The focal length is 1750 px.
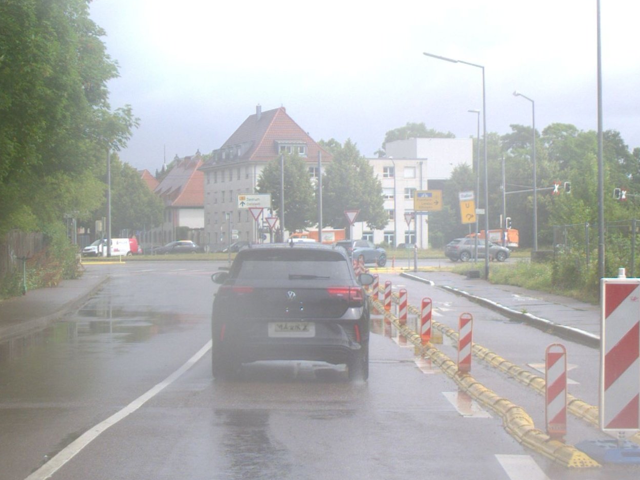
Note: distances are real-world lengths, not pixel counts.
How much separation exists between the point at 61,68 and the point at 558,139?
1673cm

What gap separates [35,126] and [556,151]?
2097cm

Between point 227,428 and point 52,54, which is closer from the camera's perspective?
point 227,428

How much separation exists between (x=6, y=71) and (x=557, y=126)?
18.1 metres

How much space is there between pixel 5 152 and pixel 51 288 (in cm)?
2997

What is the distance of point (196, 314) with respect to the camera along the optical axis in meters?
18.8

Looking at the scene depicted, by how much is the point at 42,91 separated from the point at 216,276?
12.4 m

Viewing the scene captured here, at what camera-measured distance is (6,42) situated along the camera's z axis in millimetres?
27556

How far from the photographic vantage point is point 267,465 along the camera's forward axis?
1860cm

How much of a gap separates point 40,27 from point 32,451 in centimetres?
1615

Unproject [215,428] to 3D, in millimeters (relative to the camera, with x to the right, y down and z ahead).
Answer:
(-1108, 1979, 18524)

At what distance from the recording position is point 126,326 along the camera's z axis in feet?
60.9

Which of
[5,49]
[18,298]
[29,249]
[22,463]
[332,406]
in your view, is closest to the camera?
[22,463]

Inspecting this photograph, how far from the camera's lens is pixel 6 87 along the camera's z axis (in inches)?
1089

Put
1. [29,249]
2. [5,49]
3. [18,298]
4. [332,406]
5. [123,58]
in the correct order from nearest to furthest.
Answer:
1. [332,406]
2. [5,49]
3. [123,58]
4. [18,298]
5. [29,249]

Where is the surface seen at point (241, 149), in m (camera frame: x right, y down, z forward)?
(-0.85, -0.97, 18.85)

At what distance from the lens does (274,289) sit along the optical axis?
18705 mm

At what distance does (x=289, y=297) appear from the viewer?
18667mm

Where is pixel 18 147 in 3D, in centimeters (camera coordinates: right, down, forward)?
(-544, -166, 3152)

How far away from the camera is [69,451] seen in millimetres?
12541

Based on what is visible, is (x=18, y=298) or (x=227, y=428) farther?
(x=18, y=298)

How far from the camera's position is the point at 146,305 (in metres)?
18.8

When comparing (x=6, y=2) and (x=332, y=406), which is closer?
(x=332, y=406)
